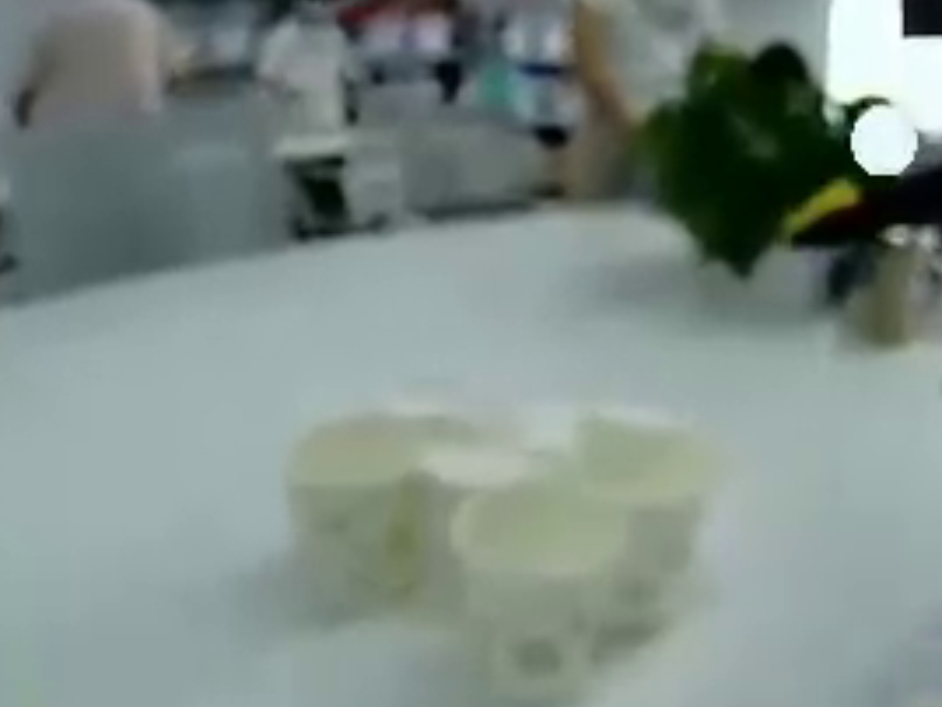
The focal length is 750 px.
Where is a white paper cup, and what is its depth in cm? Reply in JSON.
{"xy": [534, 547], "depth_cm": 30.4}
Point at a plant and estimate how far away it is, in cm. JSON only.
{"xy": [754, 138], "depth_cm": 69.4}
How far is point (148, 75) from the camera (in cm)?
203.7
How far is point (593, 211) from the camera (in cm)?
143.9
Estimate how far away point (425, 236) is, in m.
1.208
